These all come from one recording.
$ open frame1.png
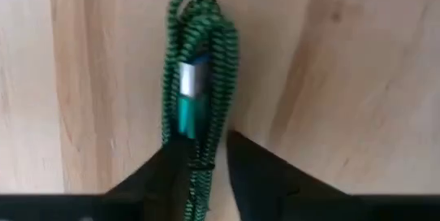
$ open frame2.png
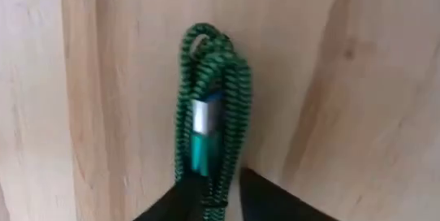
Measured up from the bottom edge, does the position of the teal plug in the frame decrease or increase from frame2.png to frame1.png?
increase
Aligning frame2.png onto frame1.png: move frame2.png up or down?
up
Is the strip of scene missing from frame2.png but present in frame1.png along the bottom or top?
bottom
